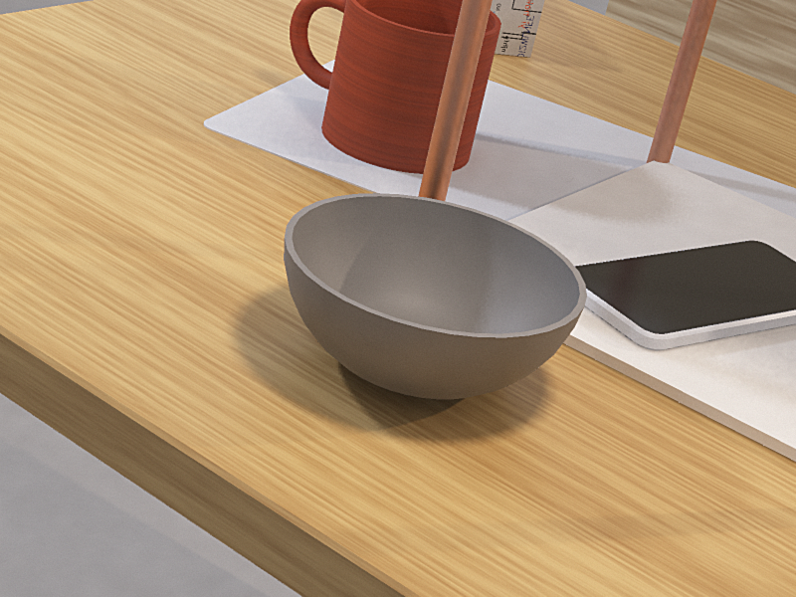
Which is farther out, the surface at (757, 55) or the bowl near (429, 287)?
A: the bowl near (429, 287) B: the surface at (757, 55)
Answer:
B
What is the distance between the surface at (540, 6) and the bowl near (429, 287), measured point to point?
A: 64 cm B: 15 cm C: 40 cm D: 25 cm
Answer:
C
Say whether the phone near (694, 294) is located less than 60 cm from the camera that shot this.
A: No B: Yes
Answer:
A
